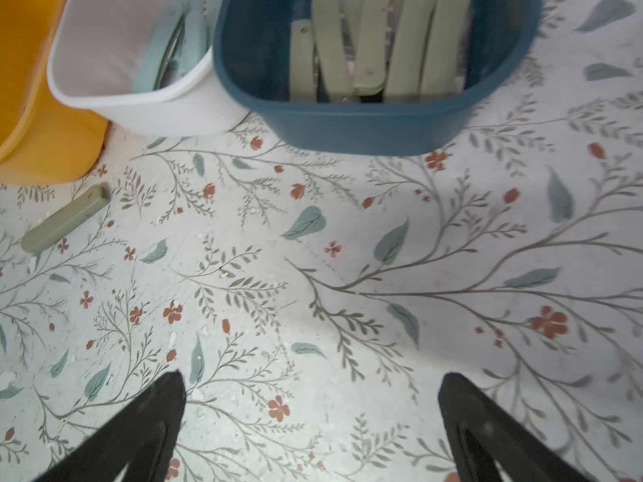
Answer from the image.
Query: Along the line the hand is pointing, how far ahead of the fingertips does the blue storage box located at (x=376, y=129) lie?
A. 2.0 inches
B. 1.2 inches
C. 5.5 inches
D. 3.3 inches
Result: D
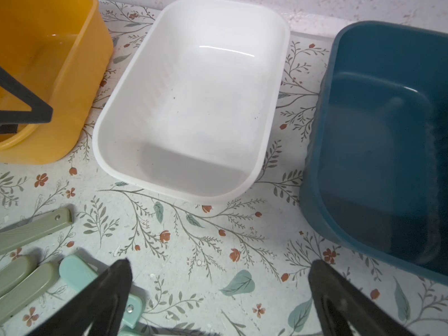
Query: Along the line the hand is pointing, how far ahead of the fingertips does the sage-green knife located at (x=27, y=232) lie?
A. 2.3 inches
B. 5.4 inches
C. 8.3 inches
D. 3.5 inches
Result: D
